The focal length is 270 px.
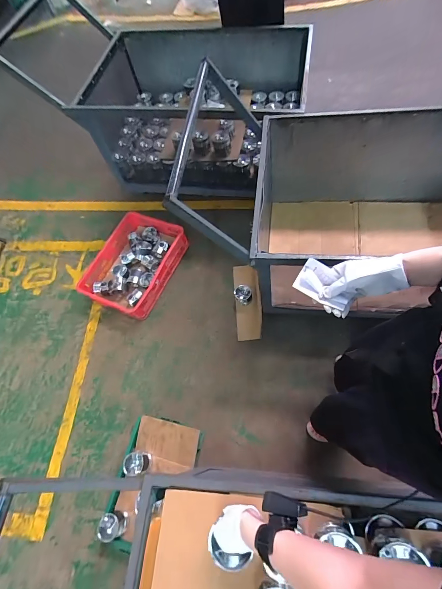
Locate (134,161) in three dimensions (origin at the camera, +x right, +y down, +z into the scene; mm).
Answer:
(-457, -707, 1590)

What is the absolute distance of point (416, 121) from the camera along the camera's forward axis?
3.431ft

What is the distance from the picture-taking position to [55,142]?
5.551 feet

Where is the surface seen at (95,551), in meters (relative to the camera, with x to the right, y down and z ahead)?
(-0.542, 1.125, 1.158)

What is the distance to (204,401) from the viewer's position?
1.39 metres

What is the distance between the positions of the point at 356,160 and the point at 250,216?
0.84 meters

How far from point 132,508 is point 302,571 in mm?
1139

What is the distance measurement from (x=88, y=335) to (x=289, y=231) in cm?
127.2

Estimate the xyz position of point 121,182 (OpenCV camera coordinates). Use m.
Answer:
(-0.599, -0.670, 1.800)

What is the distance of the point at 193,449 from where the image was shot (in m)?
1.17

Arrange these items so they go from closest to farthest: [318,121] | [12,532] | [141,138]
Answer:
[318,121]
[12,532]
[141,138]

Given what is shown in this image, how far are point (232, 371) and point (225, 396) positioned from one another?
0.441 feet

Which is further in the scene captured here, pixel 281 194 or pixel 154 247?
pixel 154 247

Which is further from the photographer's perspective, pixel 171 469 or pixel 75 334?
pixel 75 334

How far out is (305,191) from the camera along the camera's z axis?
147.6cm

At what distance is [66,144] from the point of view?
1.66 meters

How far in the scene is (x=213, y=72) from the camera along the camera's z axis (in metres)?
1.03

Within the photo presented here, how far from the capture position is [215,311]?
63.57 inches

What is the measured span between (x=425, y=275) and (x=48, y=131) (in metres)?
1.88

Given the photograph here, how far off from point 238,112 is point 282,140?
216 mm

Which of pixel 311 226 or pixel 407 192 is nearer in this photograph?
pixel 407 192

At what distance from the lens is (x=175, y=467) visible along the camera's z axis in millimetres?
1193

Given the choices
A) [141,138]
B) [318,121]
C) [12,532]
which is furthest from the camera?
[141,138]
